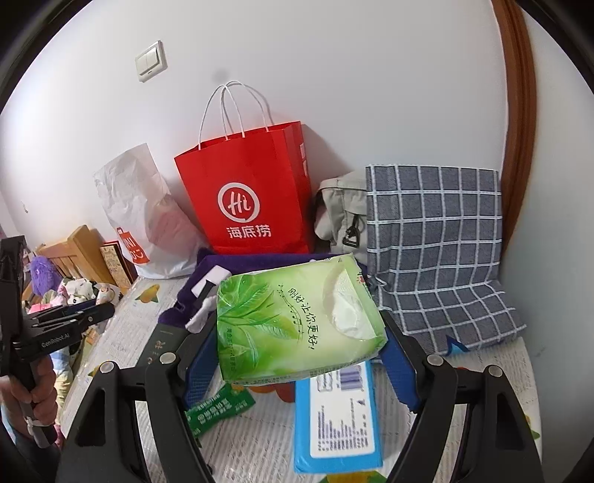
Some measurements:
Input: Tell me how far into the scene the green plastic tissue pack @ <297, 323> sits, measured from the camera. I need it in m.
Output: Looks like 0.095 metres.
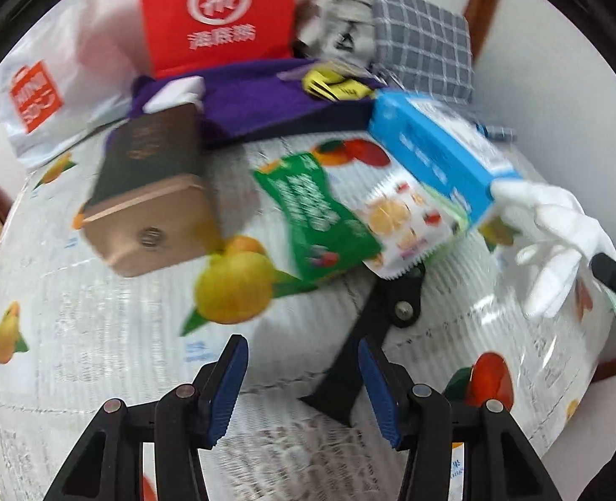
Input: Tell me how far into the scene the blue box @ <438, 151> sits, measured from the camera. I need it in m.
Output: Looks like 0.190 metres.
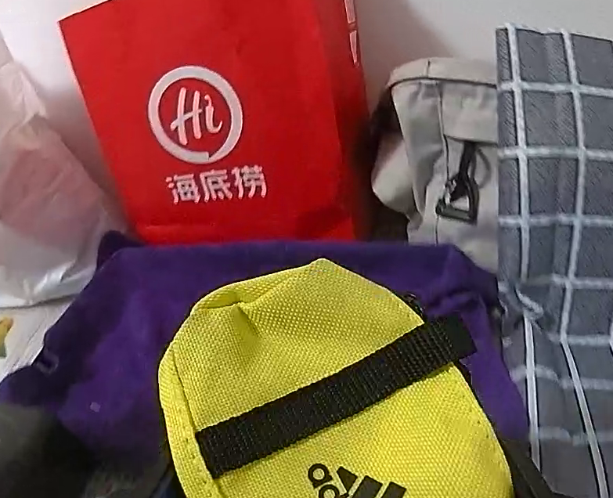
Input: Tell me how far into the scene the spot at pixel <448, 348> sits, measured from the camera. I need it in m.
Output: Looks like 0.105 metres.
